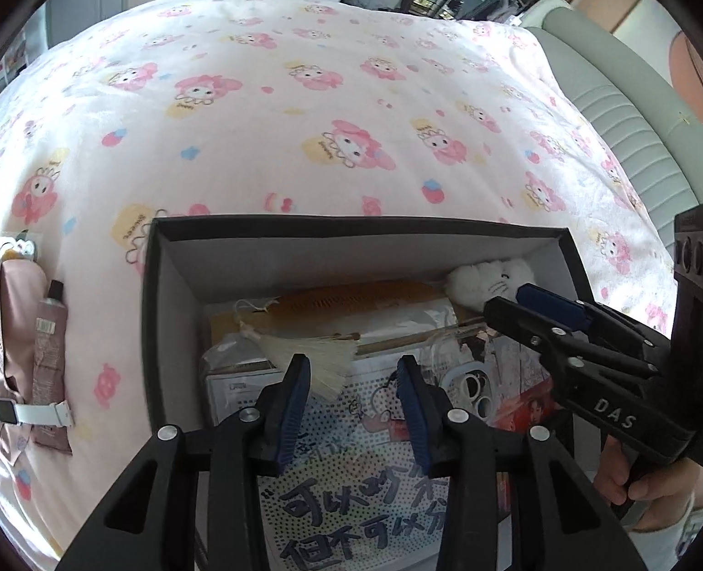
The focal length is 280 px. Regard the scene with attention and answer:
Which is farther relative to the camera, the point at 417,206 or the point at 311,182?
the point at 417,206

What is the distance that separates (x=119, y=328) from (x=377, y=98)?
1.370 ft

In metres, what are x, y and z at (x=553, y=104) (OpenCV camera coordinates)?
(0.583, -0.529, 0.527)

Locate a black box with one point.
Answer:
(152, 285)

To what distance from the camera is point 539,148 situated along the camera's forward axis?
0.412 m

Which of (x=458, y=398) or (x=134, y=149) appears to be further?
(x=134, y=149)

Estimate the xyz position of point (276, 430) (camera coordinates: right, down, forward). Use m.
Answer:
(-0.022, 0.042, 0.072)

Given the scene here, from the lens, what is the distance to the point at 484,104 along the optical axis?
45.5 centimetres

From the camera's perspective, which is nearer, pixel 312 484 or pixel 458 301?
pixel 312 484

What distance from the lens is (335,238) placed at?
5.19 inches

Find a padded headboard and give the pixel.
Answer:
(636, 126)

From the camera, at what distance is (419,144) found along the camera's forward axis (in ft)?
1.079

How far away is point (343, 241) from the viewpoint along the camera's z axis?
13.6 centimetres

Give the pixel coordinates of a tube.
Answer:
(49,327)

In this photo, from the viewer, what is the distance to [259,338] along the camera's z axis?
0.159m

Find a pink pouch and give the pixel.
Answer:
(15, 313)

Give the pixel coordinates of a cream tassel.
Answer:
(316, 354)

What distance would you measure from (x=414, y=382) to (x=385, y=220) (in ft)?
0.242

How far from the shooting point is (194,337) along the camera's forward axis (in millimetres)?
144

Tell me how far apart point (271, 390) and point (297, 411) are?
0.012 metres

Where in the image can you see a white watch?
[28,411]

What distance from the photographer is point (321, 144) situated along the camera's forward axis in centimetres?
26.8

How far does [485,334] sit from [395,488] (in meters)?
0.127
